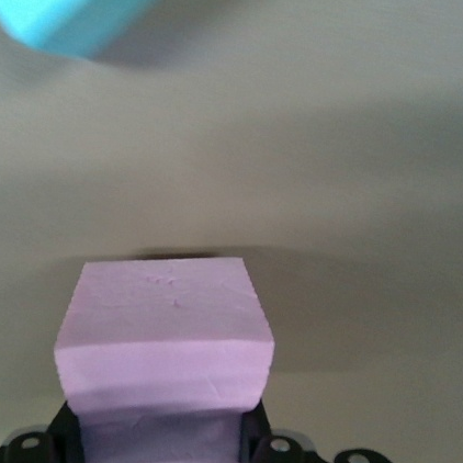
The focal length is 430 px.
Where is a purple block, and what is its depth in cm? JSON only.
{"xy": [164, 345], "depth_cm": 11.8}
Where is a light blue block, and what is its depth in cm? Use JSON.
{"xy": [64, 23], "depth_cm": 11.3}
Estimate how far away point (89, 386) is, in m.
0.123
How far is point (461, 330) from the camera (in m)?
0.206
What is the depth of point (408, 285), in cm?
19.8
